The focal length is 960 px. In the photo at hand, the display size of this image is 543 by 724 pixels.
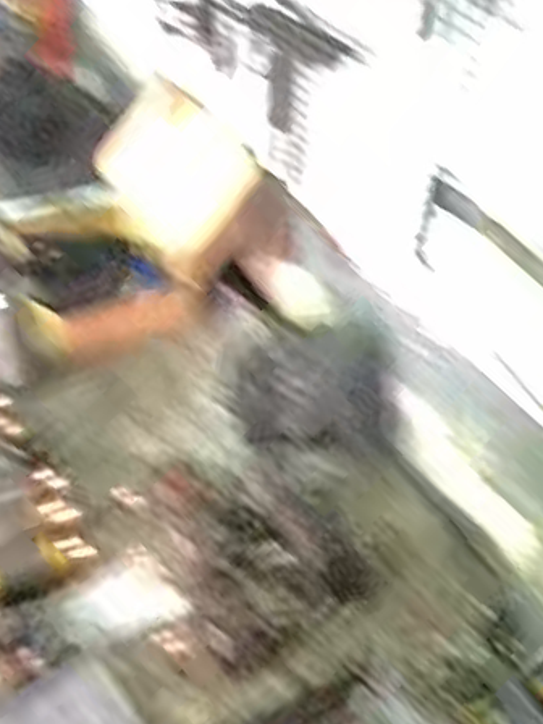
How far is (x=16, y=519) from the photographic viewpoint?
1.121m

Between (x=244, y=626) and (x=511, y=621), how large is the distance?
0.317m

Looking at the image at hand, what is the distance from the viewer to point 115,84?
6.442 ft

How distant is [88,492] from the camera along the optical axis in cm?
116.9

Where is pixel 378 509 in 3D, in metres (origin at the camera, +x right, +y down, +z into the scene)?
(0.136, 0.187, 1.217)

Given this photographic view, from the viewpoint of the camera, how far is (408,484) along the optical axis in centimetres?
122.3

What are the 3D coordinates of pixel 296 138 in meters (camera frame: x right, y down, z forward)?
(0.033, -0.298, 1.263)

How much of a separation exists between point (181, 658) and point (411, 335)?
0.500 meters

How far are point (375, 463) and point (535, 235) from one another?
409 millimetres

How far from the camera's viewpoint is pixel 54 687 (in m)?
0.984

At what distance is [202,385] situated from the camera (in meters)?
1.344

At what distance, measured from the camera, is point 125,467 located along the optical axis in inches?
47.88

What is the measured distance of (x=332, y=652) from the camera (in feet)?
3.468

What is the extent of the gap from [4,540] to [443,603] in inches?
20.68

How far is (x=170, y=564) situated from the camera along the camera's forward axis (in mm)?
1083

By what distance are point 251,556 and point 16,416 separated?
1.289 feet

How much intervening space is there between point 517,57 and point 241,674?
26.64 inches

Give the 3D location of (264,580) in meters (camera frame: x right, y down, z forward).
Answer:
(-0.008, 0.242, 1.062)
